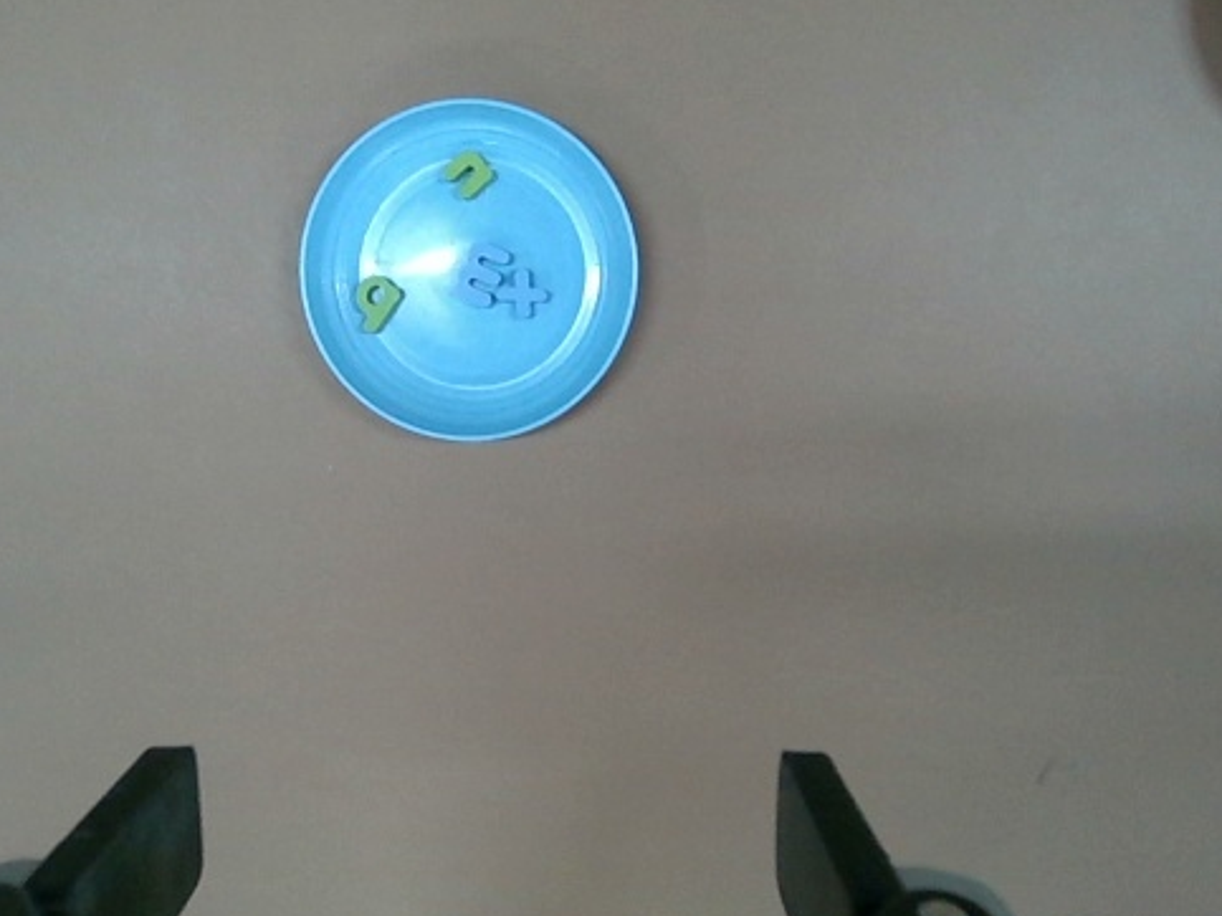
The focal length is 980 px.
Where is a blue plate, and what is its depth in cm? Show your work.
Pixel: (555, 360)
Opposite edges: (469, 99), (469, 441)
Apparent span = 441 - 99 = 342 px
Real span: about 19.9 cm
Distance = focal length * real span / apparent span = 980 * 19.9 / 342 = 57.0 cm
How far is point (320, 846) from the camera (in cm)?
64.3
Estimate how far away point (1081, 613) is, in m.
0.61
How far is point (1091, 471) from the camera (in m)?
0.60
